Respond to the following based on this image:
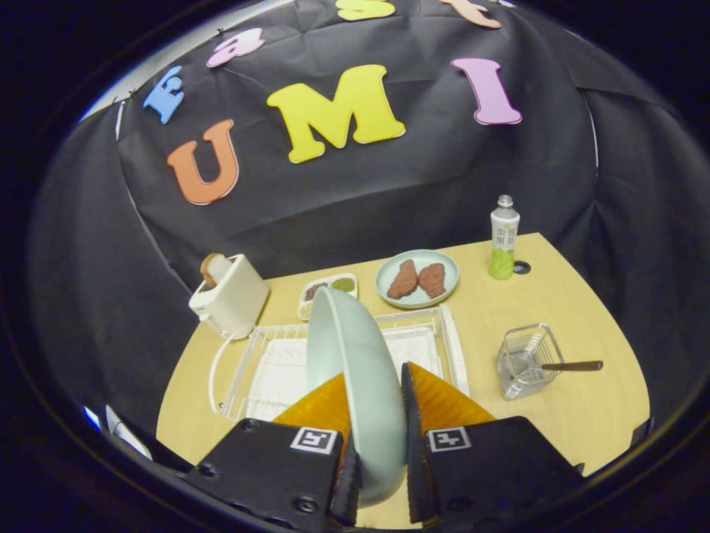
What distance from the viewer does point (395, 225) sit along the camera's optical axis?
73.2cm

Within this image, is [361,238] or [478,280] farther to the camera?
[361,238]

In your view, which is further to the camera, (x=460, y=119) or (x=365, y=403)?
(x=460, y=119)

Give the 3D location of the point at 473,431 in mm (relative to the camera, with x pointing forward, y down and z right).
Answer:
(55, 66, 39)

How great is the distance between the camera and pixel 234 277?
0.56m

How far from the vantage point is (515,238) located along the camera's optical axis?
405 mm

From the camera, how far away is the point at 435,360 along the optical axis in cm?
35.8

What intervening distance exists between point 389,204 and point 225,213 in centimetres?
56.7

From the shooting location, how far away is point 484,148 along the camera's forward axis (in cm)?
54.0

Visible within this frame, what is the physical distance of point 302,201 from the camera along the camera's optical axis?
0.70m

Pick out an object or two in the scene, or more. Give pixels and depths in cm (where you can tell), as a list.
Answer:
- white toaster (230, 297): 52.8 cm
- bottle (503, 239): 41.0 cm
- dark brown handle (571, 366)
- white wire dish rack (452, 348)
- small clear wire basket (523, 363)
- pale green plate (356, 369): 9.2 cm

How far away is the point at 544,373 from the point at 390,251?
0.63 metres

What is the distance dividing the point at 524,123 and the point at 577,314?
0.64 meters

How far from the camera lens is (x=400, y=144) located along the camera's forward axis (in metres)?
0.57

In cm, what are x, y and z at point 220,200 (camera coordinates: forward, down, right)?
(70.3, -26.2, -47.5)

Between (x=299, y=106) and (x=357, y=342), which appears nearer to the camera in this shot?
(x=357, y=342)

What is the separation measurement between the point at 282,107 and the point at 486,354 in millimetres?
854

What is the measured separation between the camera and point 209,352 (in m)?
0.56
